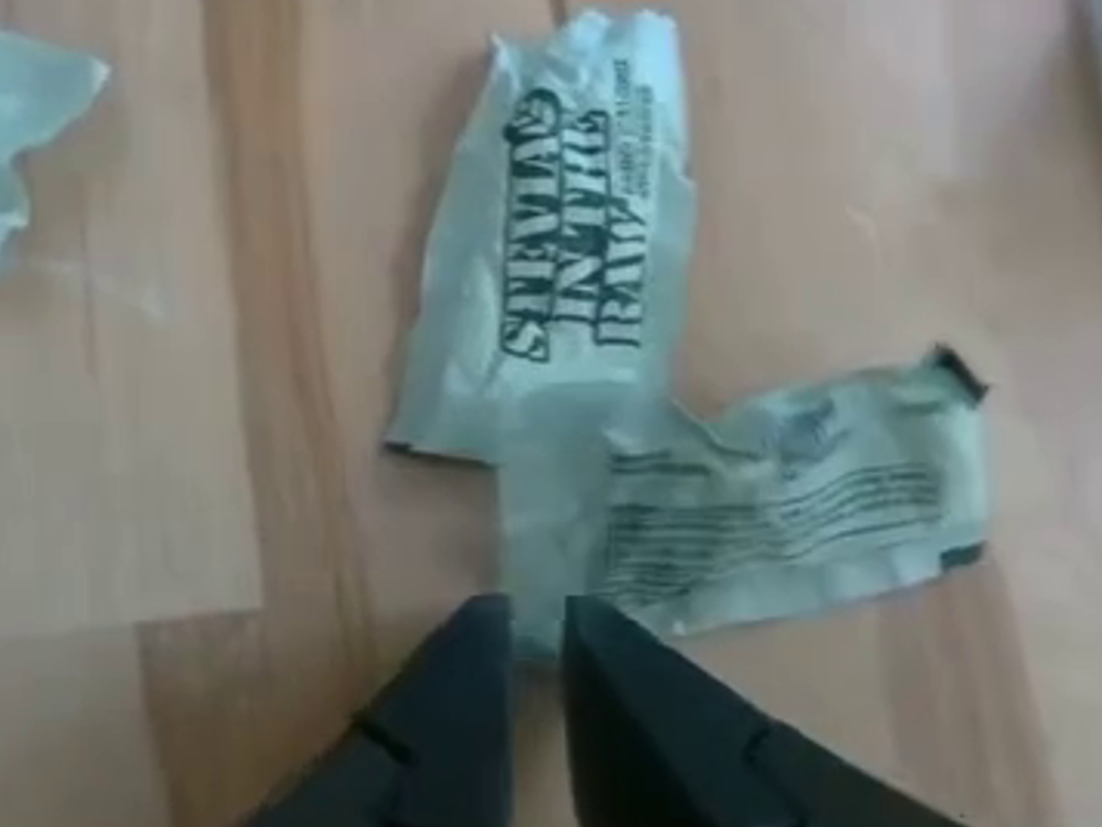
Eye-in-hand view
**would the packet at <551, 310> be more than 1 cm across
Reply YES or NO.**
YES

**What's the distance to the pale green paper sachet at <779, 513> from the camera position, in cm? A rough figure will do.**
11

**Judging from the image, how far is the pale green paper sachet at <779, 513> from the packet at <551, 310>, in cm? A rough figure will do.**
3

